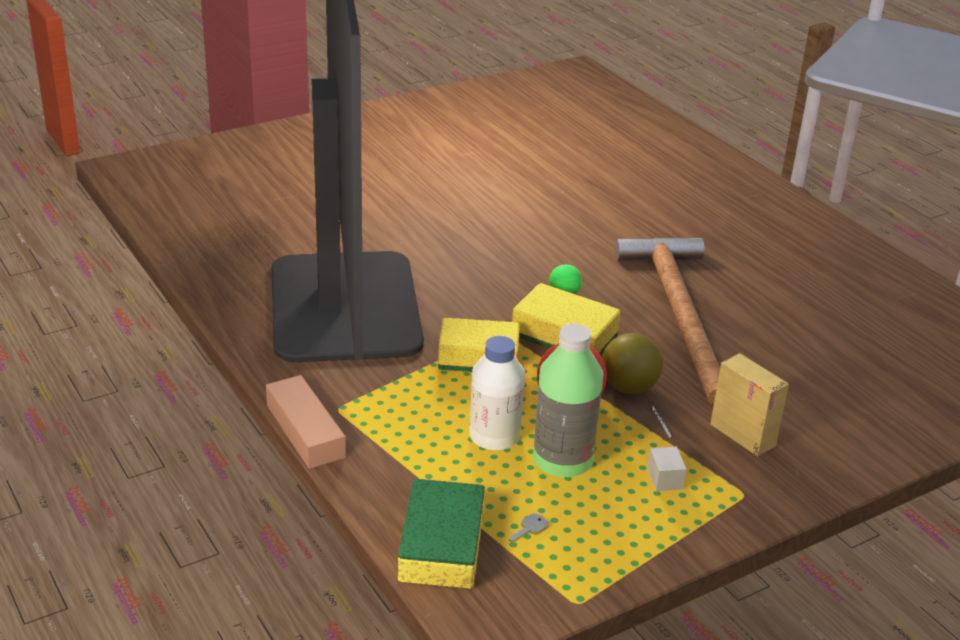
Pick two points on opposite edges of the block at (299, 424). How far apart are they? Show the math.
Real size: about 4.6 cm
Edges: (286, 434), (324, 409)
Size in the image = sqrt((324 - 286)^2 + (434 - 409)^2) = 45 px
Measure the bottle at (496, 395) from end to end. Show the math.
Real size: about 12.1 cm
Edges: (494, 449), (500, 336)
Size in the image = sqrt((500 - 494)^2 + (449 - 336)^2) = 113 px
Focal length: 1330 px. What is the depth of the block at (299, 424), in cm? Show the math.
Distance = focal length * real size / size in the image = 1330 * 4.6 / 45 = 136.0 cm
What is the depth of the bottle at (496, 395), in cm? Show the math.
Distance = focal length * real size / size in the image = 1330 * 12.1 / 113 = 142.4 cm
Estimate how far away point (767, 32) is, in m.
4.12
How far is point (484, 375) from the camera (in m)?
1.33
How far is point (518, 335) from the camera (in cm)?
149.0
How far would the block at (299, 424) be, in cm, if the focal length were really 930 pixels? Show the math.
Distance = focal length * real size / size in the image = 930 * 4.6 / 45 = 95.1 cm
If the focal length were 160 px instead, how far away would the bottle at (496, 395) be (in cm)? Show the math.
Distance = focal length * real size / size in the image = 160 * 12.1 / 113 = 17.1 cm
